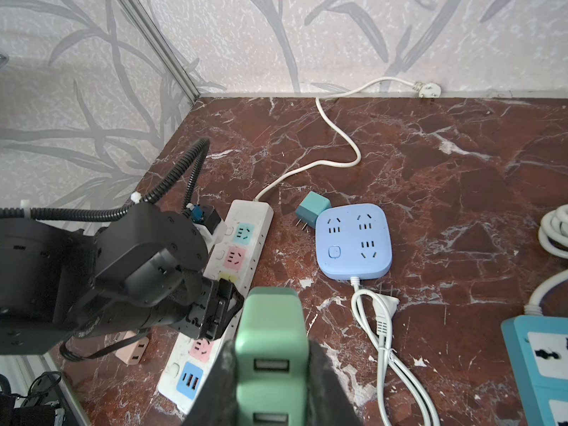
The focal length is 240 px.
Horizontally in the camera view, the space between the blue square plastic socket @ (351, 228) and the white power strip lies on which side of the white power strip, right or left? Right.
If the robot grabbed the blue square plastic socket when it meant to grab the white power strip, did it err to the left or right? Right.
